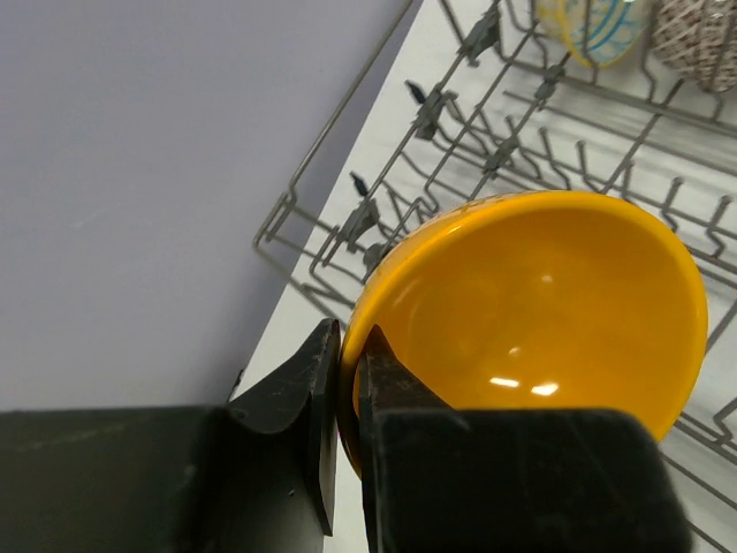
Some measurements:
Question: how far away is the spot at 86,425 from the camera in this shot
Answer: Looks like 3.4 cm.

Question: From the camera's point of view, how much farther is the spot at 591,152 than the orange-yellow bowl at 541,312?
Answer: 19.1 cm behind.

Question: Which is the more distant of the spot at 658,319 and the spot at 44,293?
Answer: The spot at 44,293, it's more distant.

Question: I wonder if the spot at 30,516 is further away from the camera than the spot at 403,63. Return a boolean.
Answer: false

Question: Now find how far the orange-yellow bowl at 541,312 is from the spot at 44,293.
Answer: 36.8 cm or so.

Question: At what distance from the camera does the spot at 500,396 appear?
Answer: Looks like 17.1 cm.

